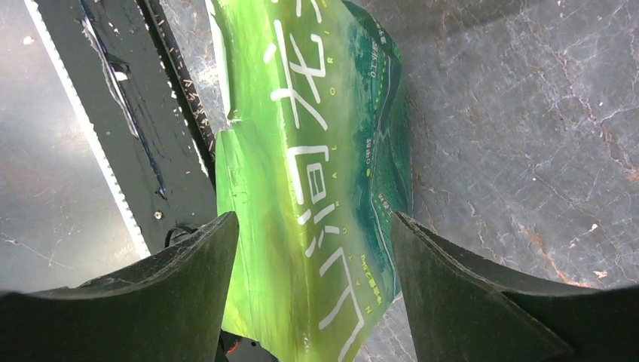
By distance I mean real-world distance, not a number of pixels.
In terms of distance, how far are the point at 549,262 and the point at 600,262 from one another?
0.04 metres

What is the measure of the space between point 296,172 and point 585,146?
11.78 inches

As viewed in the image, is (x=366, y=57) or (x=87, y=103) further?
(x=87, y=103)

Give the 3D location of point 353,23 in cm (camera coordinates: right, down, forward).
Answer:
(1.8, -8.2, 16.7)

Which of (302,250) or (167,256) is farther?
(302,250)

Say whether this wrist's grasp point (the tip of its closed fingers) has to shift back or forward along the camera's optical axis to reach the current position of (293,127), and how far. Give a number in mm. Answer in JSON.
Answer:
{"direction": "back", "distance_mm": 23}

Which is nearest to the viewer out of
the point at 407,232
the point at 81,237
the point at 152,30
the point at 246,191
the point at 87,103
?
the point at 407,232

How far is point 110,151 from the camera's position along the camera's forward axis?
1.227 ft

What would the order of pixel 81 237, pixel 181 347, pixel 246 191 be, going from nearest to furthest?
pixel 181 347, pixel 246 191, pixel 81 237

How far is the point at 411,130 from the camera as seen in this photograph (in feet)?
1.03

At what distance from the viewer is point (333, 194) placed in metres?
0.15

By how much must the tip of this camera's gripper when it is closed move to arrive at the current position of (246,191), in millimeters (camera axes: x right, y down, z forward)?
(-33, -13, 11)

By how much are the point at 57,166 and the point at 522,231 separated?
0.53m

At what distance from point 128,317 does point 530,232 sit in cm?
34.8

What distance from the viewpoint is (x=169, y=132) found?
0.36m

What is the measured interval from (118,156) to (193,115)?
0.10 m

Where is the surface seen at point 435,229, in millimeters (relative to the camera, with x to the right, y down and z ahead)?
(119, 48, 328)

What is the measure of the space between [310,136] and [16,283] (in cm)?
53.8

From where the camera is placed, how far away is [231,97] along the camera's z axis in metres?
0.14

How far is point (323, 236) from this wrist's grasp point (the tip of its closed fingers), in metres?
0.01

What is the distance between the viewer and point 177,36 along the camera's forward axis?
339 millimetres

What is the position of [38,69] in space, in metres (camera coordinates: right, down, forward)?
(-0.325, -0.131, 0.373)

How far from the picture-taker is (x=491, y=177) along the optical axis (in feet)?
1.01

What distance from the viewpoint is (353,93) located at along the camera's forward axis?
167 mm

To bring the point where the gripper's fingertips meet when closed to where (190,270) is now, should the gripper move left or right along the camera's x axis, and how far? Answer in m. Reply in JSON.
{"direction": "left", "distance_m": 0.035}

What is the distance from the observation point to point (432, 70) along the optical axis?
0.30 metres

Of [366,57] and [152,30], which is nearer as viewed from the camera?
[366,57]
